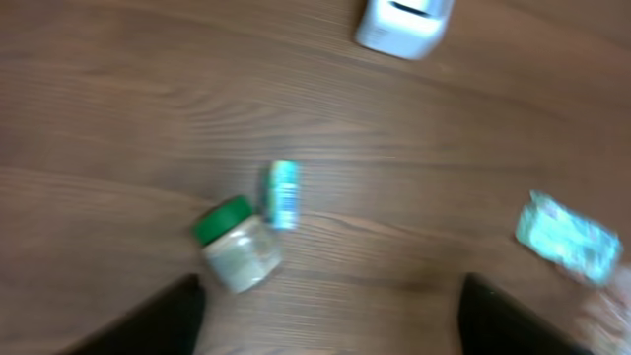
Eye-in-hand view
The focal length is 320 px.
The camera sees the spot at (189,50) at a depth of 38.3 centimeters.
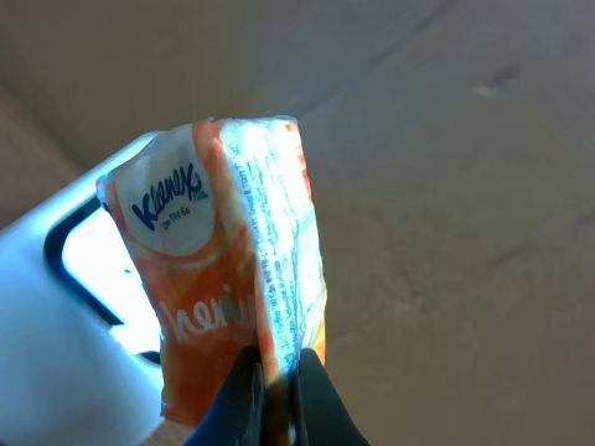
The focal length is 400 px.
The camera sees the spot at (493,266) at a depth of 25.3 centimeters.
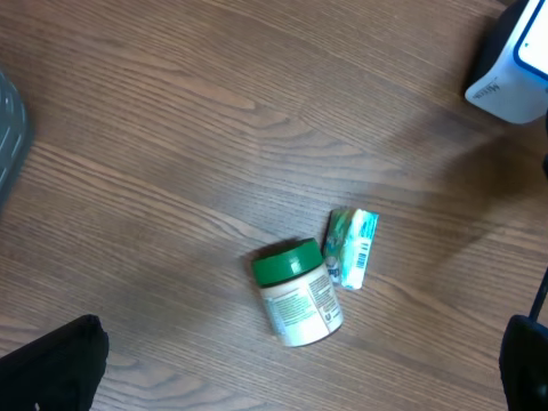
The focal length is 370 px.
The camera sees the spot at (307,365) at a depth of 38.4 centimeters.
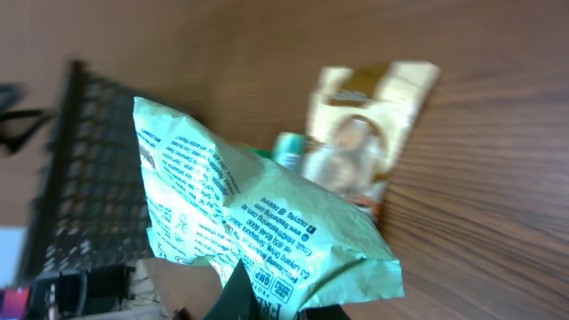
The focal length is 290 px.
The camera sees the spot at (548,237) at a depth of 20.2 centimeters.
